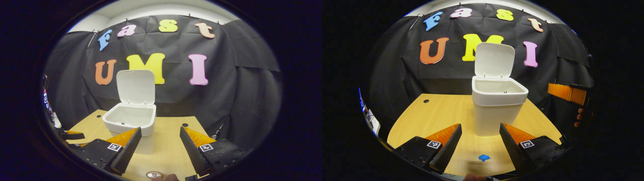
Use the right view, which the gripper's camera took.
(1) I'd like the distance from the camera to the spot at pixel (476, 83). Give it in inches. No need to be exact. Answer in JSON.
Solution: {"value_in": 13}
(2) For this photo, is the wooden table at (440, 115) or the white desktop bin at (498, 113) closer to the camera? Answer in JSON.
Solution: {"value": "white desktop bin"}
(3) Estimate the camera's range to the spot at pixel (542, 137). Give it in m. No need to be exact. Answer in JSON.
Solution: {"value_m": 0.06}
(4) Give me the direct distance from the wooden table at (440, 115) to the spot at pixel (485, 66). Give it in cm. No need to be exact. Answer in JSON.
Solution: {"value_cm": 36}
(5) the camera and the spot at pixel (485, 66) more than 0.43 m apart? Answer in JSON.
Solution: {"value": false}
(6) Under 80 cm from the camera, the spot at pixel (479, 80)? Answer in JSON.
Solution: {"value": true}
